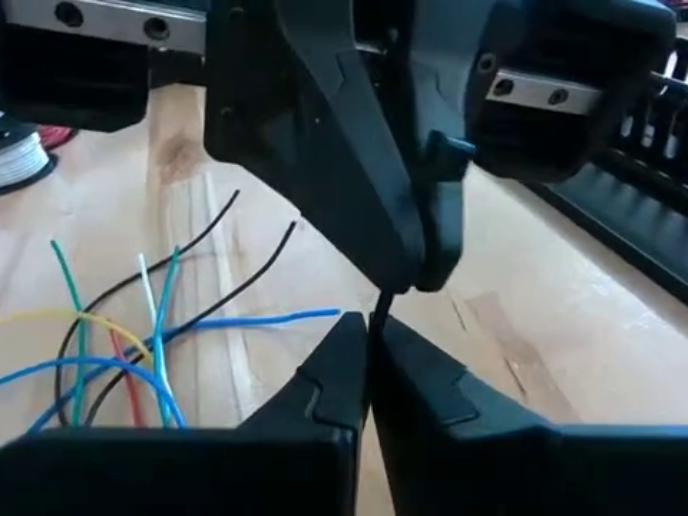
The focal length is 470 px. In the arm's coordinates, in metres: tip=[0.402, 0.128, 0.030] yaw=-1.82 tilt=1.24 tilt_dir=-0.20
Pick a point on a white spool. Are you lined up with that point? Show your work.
White spool: pixel (9, 155)
Going straight down, the gripper lands at: (378, 337)
Offset right in the picture ≈ -0.267 m
Offset up in the picture ≈ 0.250 m
Picture right, in the arm's axes = (cos(yaw), sin(yaw)) = (cos(-1.82), sin(-1.82)) = (-0.247, -0.969)
Picture up, in the arm's axes = (-sin(yaw), cos(yaw)) = (0.969, -0.247)
Move = offset right × picture right + offset up × picture up = -0.267 × (-0.247, -0.969) + 0.250 × (0.969, -0.247) = (0.308, 0.197) m
Goal = tip + move = (0.402, 0.128) + (0.308, 0.197) = (0.710, 0.325) m
Distance to move = √(0.308² + 0.197²) = 0.366 m
Lined up (within 0.02 m)? 0.366 ≥ 0.02, so no
